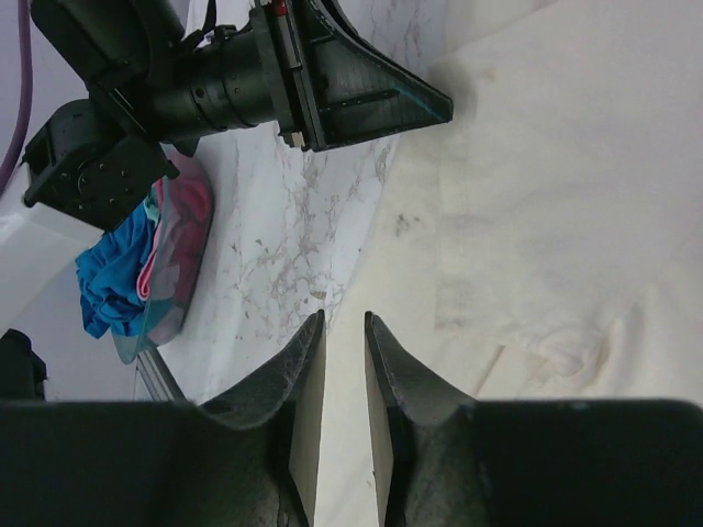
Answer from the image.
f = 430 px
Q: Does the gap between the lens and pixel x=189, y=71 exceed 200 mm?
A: yes
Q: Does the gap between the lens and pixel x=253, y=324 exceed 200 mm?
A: yes
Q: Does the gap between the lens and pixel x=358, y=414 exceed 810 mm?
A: no
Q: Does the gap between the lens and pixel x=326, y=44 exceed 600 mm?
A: no
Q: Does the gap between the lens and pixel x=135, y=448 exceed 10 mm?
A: yes
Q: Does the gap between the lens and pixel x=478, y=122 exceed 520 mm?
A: no
